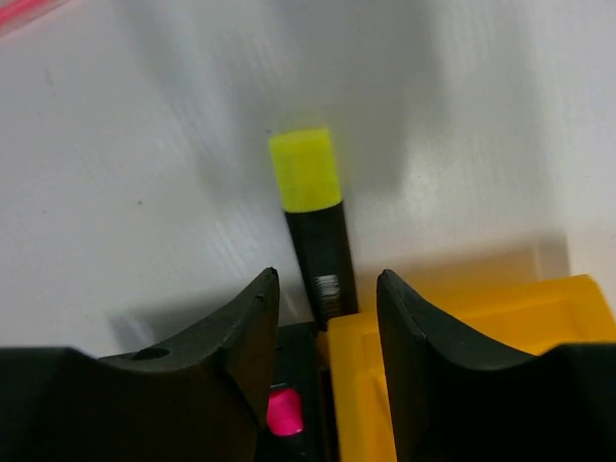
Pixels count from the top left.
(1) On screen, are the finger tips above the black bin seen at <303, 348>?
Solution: Yes
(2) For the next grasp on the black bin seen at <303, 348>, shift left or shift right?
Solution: Left
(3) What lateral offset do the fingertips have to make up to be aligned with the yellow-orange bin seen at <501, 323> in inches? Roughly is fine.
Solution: Right: 3 inches
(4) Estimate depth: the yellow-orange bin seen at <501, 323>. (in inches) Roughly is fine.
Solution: 7 inches
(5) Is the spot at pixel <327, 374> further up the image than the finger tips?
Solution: No
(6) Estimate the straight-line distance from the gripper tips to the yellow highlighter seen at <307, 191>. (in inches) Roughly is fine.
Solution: 2 inches
